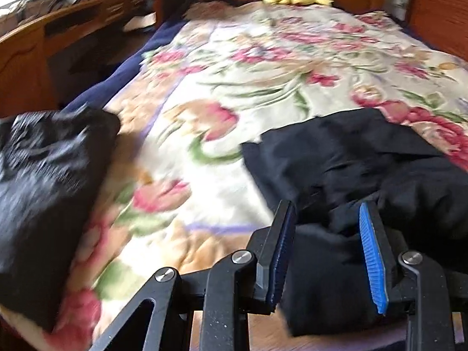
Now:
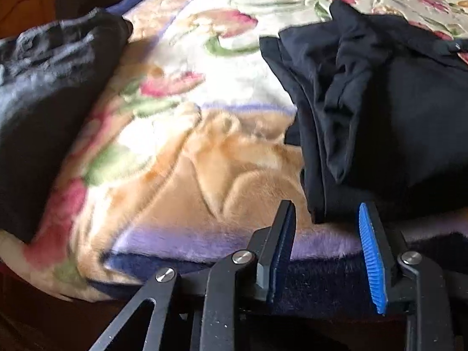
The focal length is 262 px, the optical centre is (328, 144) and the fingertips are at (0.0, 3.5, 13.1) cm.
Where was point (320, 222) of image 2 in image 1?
[297, 335]
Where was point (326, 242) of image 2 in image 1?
out of view
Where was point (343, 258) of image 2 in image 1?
out of view
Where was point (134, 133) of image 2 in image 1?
[133, 253]
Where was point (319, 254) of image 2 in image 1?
out of view
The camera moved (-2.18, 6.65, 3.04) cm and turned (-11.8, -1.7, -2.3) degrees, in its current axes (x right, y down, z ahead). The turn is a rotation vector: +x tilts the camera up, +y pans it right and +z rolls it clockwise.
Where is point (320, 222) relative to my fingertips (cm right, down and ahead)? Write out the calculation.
Same point in image 1: (297, 335)
Lens distortion: too large to triangulate
Depth by eye ≈ 14.4 cm
Right of the camera = (x - centre x) · depth / focal length = (320 - 328) · 14.4 / 262 = -0.4 cm
Down from the camera = (y - centre y) · depth / focal length = (222 - 144) · 14.4 / 262 = 4.3 cm
Offset = (right, down, depth) - fingertips = (-0.4, 4.3, 14.4) - (0.0, 3.5, 13.1) = (-0.4, 0.8, 1.3) cm
Is that point where the fingertips would close? maybe
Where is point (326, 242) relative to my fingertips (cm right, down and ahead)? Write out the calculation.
Same point in image 1: out of view, so can't triangulate
Depth by eye ≈ 14.4 cm
Right of the camera ≈ -0.1 cm
Down from the camera ≈ 5.7 cm
Offset = (right, down, depth) - fingertips = (-0.1, 5.7, 14.4) - (0.0, 3.5, 13.1) = (-0.1, 2.2, 1.3) cm
Is that point where the fingertips would close? no
